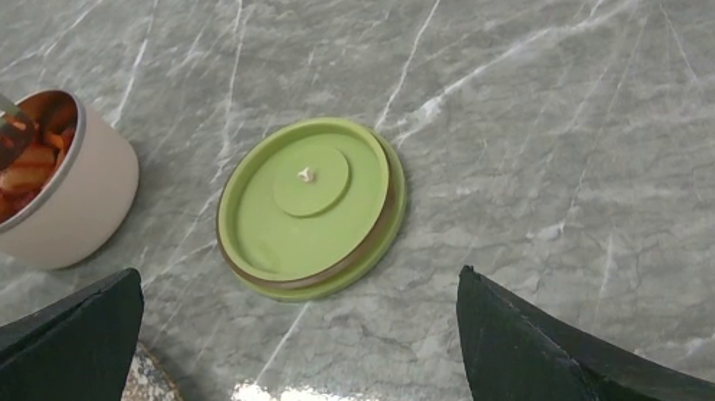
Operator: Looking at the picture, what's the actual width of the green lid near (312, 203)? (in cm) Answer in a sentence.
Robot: My estimate is 10.8 cm.
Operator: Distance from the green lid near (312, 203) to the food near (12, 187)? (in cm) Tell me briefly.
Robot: Best guess: 22.8 cm.
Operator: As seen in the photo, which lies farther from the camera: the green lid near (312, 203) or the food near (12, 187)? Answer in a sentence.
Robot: It's the food.
